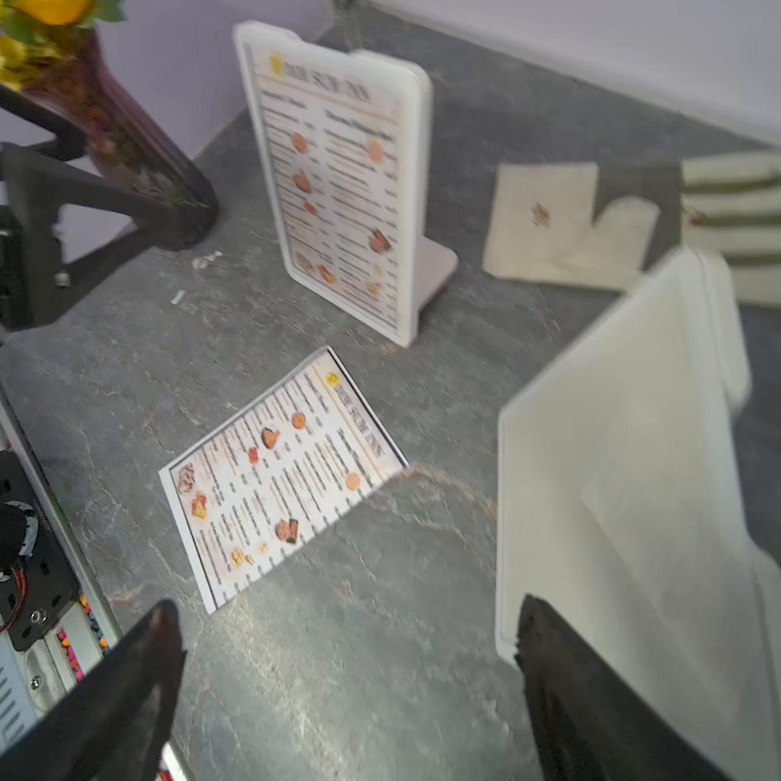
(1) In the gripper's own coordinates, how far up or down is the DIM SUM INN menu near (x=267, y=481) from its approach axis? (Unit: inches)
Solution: down by 6.8
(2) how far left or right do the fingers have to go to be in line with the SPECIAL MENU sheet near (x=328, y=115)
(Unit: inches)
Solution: left by 0.6
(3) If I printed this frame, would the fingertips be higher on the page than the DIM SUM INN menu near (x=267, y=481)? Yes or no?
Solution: no
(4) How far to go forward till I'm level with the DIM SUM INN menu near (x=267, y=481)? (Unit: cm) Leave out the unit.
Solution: 26.1
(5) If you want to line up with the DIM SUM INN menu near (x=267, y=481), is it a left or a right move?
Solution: left
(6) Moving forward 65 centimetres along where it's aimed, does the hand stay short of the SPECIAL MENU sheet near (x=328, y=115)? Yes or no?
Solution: no
